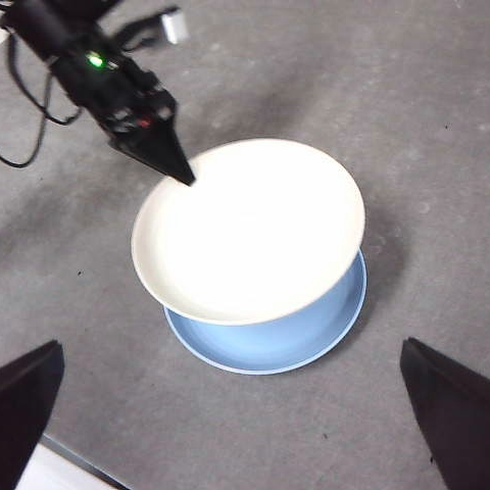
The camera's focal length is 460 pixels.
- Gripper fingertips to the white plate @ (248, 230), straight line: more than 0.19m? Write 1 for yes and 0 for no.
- 1
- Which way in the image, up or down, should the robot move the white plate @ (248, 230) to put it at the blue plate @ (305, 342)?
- Down.
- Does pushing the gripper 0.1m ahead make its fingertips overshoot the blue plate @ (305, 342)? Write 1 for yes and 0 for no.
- 0
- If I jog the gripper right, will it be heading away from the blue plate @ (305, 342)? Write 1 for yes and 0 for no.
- 0
